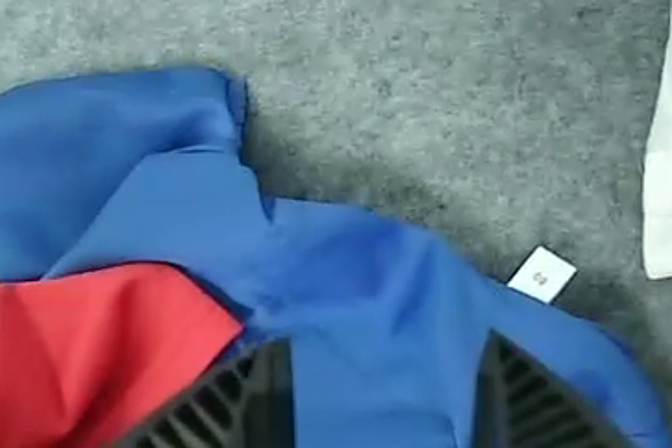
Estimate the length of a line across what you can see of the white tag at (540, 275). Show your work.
Real size ~ 1.5 cm
Edges: (524, 262), (560, 290)
Size in the image = sqrt((560 - 524)**2 + (290 - 262)**2) = 46 px
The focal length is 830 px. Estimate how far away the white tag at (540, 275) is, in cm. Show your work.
Distance from the camera = focal length * real size / size in the image = 830 * 1.5 / 46 = 27.1 cm
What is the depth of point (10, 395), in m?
0.234
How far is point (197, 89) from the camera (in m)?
0.292
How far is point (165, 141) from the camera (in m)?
0.292
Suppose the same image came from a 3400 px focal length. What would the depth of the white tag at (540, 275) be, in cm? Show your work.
Distance from the camera = focal length * real size / size in the image = 3400 * 1.5 / 46 = 110.9 cm
